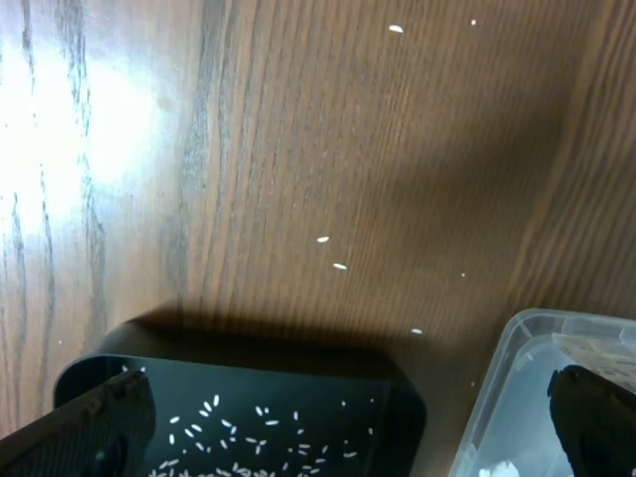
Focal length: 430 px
| measured depth of the spot at (492, 157) | 232 mm |
| range to the spot at (574, 419) | 79 mm |
| the spot at (327, 203) camera range | 234 mm |
| viewer distance to the spot at (504, 168) | 234 mm |
| the spot at (439, 117) depth estimate | 223 mm |
